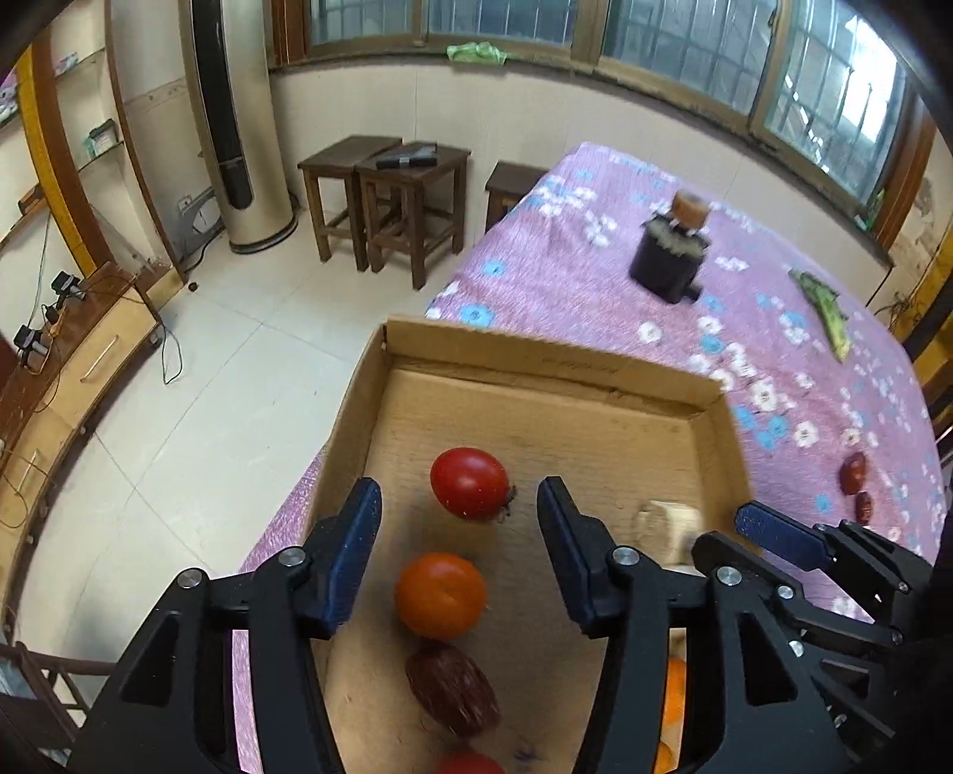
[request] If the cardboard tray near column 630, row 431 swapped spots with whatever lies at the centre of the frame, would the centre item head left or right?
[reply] right
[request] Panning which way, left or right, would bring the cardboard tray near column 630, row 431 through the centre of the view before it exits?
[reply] right
